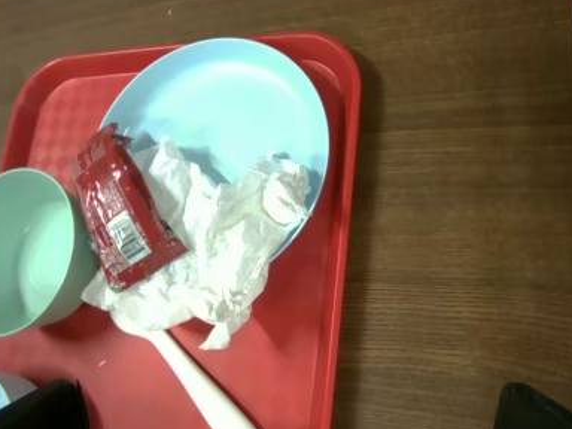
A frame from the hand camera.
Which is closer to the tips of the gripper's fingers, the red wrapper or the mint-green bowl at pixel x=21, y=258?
red wrapper
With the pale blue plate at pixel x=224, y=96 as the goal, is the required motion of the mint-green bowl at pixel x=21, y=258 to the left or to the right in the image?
right
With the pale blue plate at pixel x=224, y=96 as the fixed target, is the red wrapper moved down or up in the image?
up
